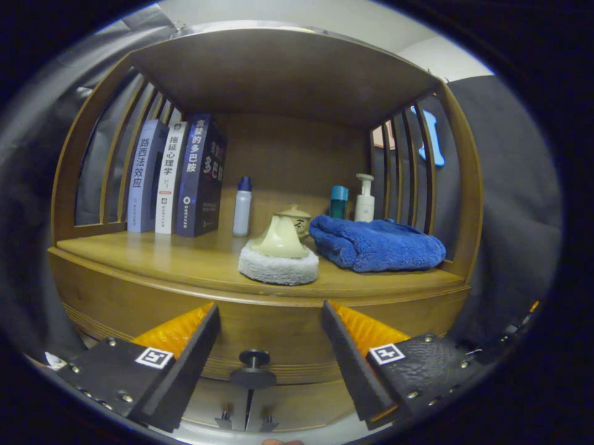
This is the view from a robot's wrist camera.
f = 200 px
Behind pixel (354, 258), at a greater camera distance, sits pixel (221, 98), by 164 mm.
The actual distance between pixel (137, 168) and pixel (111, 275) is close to 267 mm.
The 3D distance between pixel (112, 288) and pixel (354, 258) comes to 252 mm.
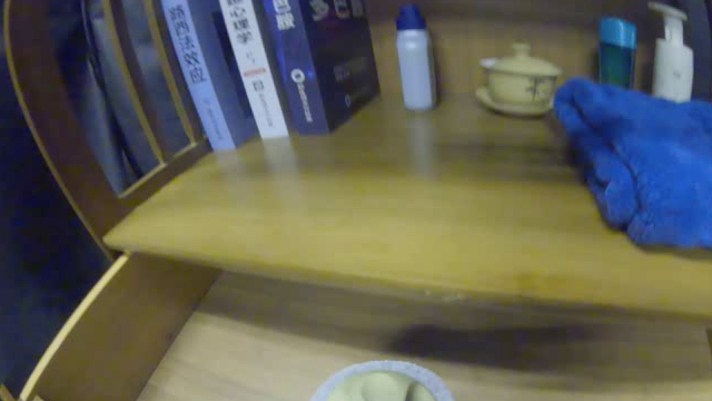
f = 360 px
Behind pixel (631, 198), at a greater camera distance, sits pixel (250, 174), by 152 mm.
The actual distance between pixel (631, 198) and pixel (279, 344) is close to 273 mm.
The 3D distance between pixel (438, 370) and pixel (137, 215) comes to 285 mm.
